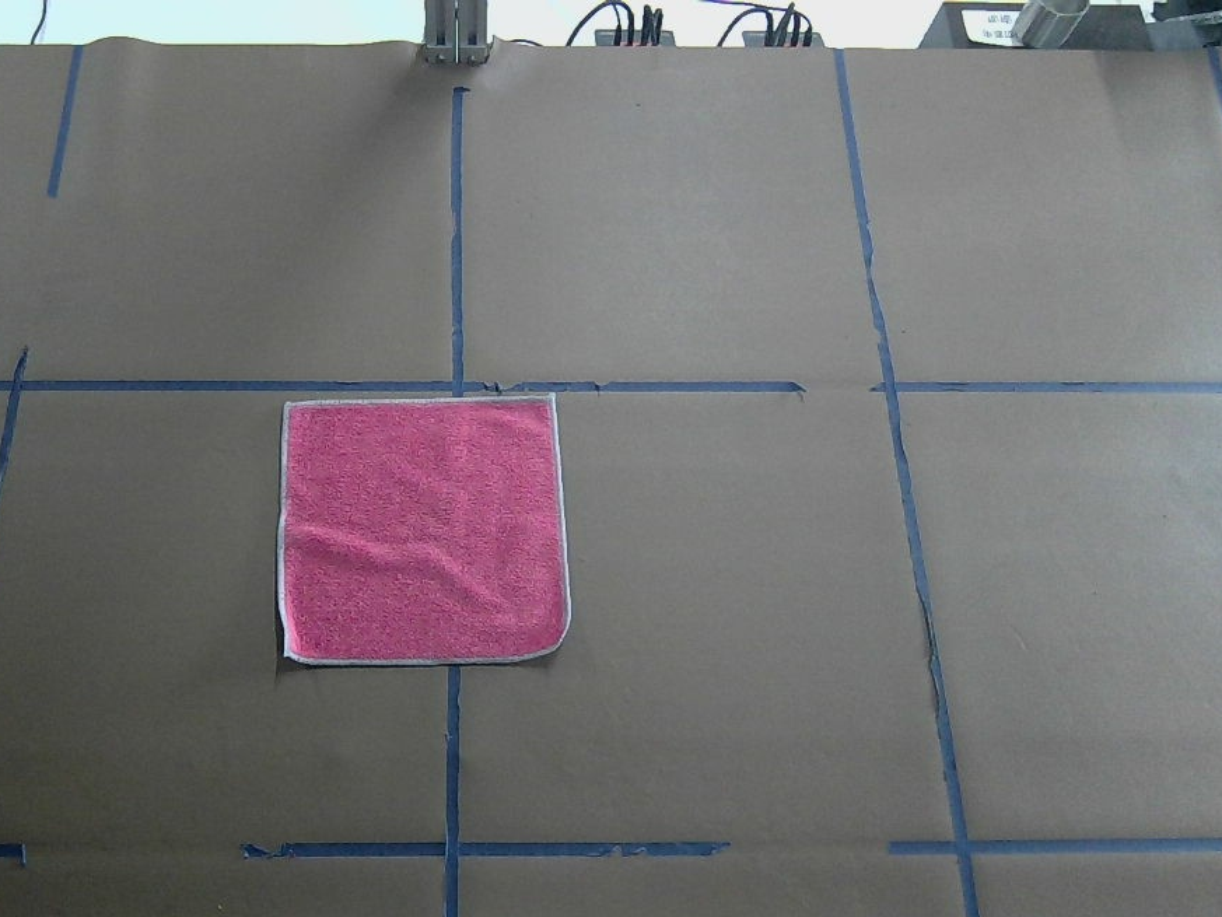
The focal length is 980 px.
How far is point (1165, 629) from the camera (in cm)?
82.1
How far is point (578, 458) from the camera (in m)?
0.874
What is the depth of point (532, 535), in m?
0.844
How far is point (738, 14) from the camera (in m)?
1.172
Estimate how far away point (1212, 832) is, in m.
0.767
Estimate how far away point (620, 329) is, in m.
0.927
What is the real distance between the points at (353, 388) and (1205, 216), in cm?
86.3
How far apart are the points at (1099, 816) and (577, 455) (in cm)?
50.4
